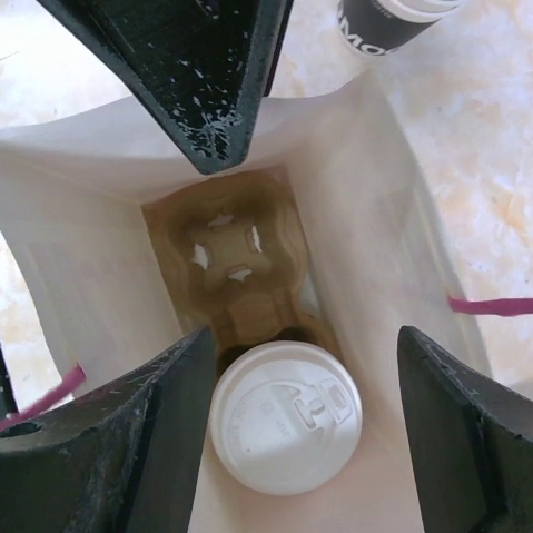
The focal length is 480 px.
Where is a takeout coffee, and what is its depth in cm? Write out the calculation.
Location: (285, 417)
Edge pixels: (285, 341), (285, 495)
Size in pixels = 495 − 341 = 154 px
Real size ≈ 8.8 cm
Depth = focal length × real size ÷ size in pixels = 480 × 8.8 ÷ 154 = 27.4 cm
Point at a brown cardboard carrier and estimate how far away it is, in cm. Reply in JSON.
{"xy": [230, 262], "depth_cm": 38.6}
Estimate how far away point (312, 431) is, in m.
0.277
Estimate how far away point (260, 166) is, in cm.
35.2
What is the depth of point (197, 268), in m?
0.379
